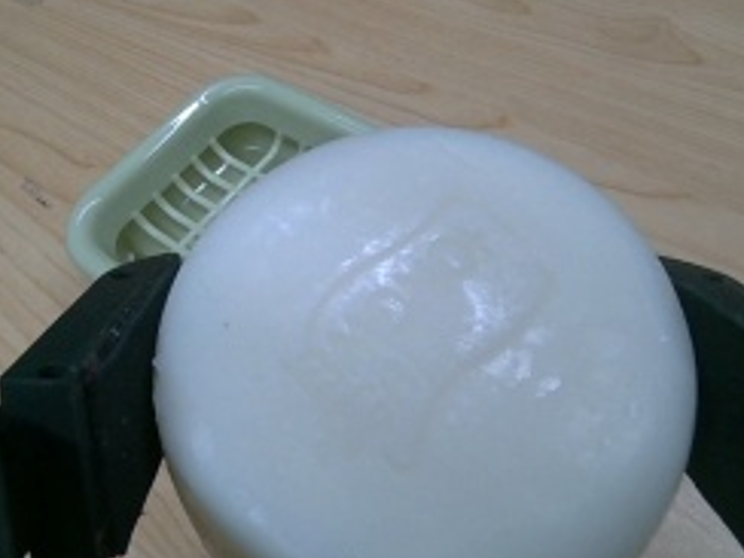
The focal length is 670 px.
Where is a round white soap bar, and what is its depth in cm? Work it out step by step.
Pixel: (428, 367)
Endpoints: (157, 384), (693, 384)
Size in pixels = 693 − 157 = 536 px
Actual size ≈ 6.0 cm
Depth = focal length × actual size ÷ size in pixels = 670 × 6.0 ÷ 536 = 7.5 cm
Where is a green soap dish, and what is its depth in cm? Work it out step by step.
Pixel: (251, 120)
Endpoints: (71, 255), (305, 96)
Size in pixels = √((305 − 71)² + (255 − 96)²) = 283 px
Actual size ≈ 8.5 cm
Depth = focal length × actual size ÷ size in pixels = 670 × 8.5 ÷ 283 = 20.1 cm
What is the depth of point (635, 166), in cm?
22.0
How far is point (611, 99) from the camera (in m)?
0.236
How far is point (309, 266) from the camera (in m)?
0.076
